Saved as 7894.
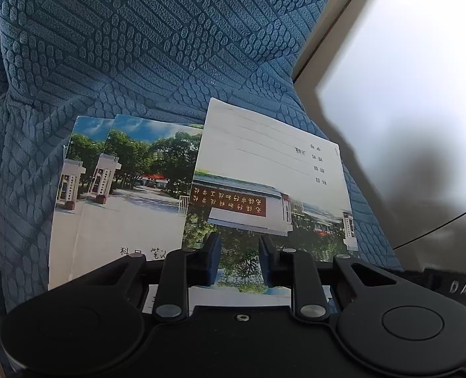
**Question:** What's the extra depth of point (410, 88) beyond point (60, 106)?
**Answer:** 65 mm

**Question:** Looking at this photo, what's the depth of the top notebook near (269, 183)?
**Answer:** 220 mm

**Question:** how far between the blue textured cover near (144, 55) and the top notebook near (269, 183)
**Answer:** 183 mm

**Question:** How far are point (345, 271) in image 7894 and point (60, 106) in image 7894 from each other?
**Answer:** 256 mm

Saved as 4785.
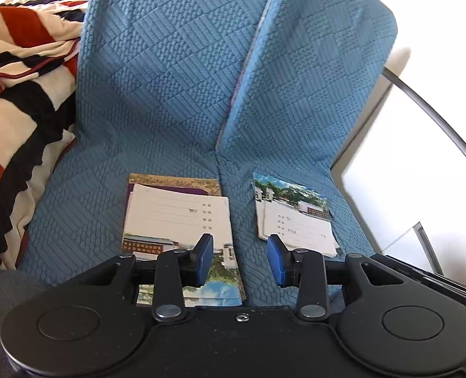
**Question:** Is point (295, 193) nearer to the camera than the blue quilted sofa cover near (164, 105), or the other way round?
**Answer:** the blue quilted sofa cover near (164, 105)

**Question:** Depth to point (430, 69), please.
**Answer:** 453 mm

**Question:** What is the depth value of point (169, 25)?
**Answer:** 388 mm

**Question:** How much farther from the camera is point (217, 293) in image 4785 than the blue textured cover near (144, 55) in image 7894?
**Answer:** 106 mm

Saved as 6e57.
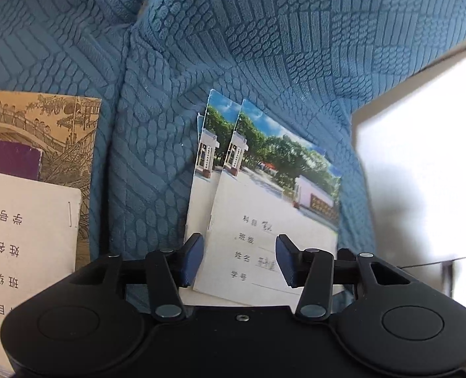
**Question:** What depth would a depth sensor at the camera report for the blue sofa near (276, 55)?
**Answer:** 250 mm

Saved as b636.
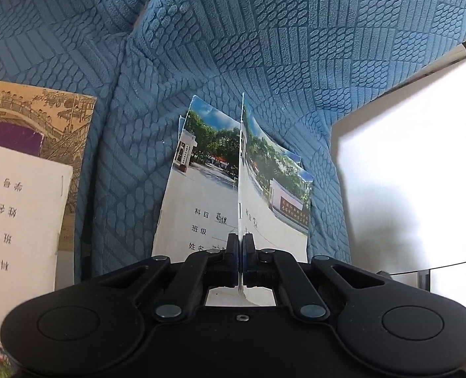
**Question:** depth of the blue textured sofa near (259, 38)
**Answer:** 241 mm

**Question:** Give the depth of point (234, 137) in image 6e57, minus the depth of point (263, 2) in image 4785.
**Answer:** -153 mm

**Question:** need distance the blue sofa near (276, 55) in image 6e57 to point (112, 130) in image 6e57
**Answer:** 195 mm

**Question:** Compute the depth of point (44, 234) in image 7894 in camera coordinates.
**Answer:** 138 mm

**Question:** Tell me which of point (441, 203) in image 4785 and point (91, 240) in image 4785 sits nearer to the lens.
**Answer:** point (91, 240) in image 4785

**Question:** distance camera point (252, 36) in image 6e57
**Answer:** 219 mm

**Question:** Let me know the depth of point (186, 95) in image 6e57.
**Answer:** 206 mm

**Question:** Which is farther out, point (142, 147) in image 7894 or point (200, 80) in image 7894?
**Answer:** point (200, 80) in image 7894

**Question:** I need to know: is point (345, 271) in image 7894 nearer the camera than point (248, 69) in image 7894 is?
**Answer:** yep

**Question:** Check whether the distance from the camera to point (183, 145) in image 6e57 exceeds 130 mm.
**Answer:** yep

